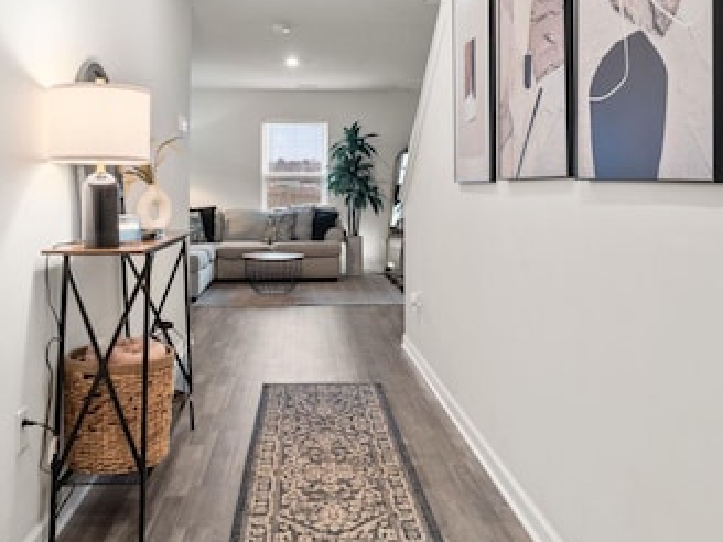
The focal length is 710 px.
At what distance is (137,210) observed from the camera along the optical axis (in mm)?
3025

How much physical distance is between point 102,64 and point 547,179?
1820 millimetres

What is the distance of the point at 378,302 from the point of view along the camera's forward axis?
6.87 meters

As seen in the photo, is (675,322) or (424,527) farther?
(424,527)

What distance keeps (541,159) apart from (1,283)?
1.57 m

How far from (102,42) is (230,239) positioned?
643 centimetres

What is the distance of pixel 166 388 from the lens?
2.58 metres

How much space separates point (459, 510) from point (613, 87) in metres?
1.54

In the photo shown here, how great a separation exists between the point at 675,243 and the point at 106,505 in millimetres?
2098

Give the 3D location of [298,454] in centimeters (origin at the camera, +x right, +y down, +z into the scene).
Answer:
(-26, 74, 303)

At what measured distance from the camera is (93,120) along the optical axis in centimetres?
213

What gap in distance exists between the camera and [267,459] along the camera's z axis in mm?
2983

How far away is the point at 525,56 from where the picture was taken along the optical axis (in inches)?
89.0

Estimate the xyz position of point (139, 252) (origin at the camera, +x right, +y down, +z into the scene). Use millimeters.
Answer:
(-713, -66, 2310)

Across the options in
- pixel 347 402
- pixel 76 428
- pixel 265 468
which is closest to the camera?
pixel 76 428

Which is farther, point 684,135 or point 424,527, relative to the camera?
point 424,527

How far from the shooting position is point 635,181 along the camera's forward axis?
1.58m

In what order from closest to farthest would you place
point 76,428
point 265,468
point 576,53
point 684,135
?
1. point 684,135
2. point 576,53
3. point 76,428
4. point 265,468

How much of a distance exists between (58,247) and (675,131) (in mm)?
1822

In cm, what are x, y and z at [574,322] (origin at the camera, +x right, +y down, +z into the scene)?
(59, 14, 200)

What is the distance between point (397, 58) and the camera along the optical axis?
7.33 metres

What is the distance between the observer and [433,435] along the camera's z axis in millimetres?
3265

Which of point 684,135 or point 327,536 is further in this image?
point 327,536
